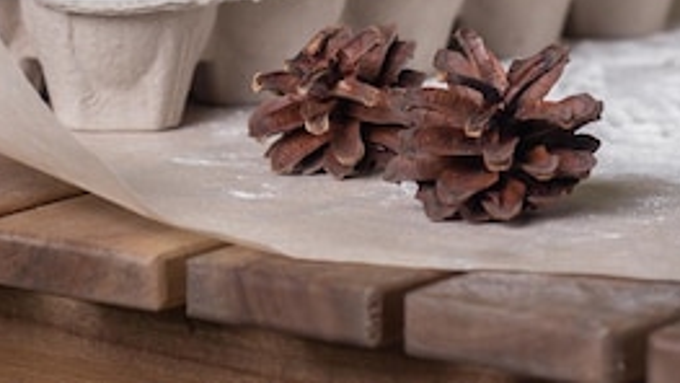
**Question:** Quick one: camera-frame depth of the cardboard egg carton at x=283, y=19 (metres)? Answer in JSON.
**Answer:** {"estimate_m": 1.099}

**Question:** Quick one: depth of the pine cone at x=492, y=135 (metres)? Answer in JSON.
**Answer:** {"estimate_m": 0.983}

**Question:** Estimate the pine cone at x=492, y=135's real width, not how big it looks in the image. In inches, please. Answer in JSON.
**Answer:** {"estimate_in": 2.2}

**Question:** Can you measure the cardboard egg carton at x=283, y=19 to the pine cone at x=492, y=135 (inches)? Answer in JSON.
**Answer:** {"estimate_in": 5.1}

